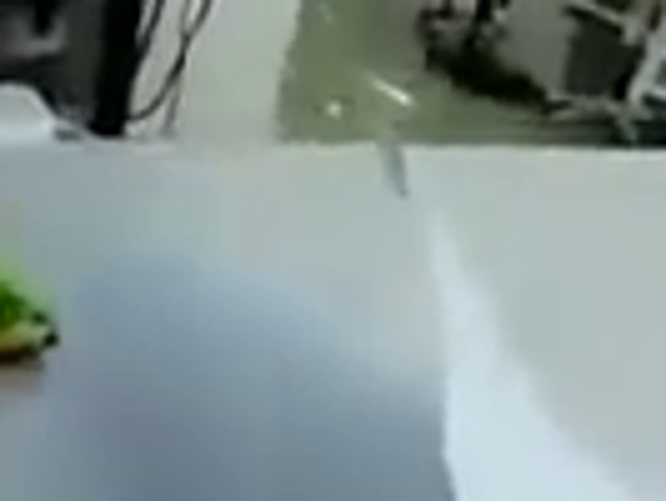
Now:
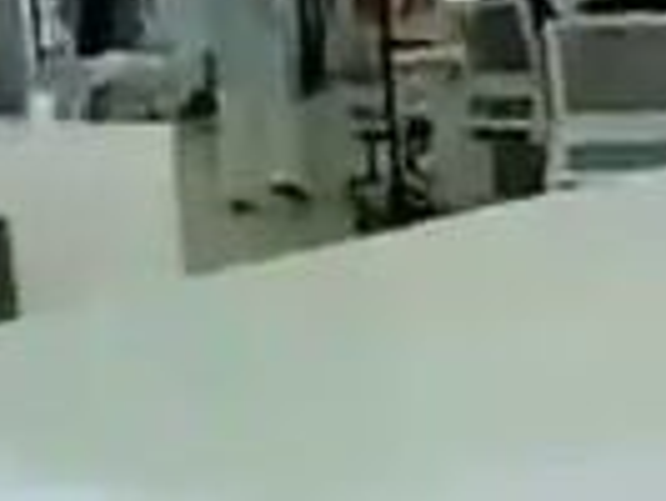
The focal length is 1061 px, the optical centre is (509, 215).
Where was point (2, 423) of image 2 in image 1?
[318, 281]
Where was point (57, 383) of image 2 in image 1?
[357, 245]
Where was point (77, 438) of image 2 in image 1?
[412, 325]
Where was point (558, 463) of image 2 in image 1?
out of view
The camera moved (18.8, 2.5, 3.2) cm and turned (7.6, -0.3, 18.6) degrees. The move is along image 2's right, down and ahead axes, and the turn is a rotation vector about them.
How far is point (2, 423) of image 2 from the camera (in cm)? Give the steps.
Match in image 1: (318, 281)
Lens distortion: too large to triangulate
Depth ~ 48.2 cm
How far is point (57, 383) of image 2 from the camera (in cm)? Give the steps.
Match in image 1: (357, 245)
Lens distortion: too large to triangulate
Depth ~ 53.8 cm
